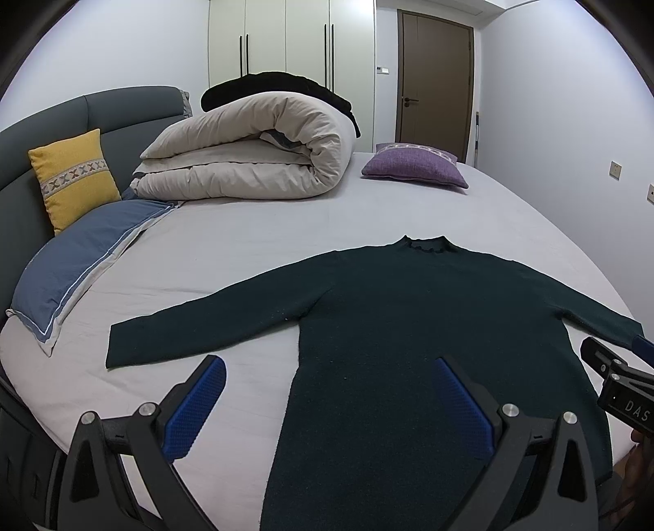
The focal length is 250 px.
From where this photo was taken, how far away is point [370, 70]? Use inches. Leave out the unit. 62.0
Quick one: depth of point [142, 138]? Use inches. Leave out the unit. 38.5
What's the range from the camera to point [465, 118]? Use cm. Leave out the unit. 203.2
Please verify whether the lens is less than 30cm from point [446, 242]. No
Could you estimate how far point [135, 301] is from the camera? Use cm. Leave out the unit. 39.9
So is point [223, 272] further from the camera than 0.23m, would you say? Yes
